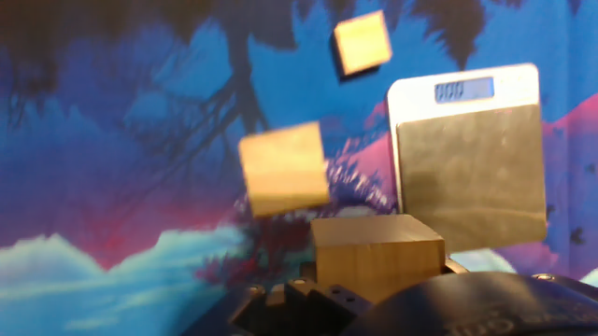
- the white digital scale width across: 0.10 metres
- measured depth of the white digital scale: 0.30 metres
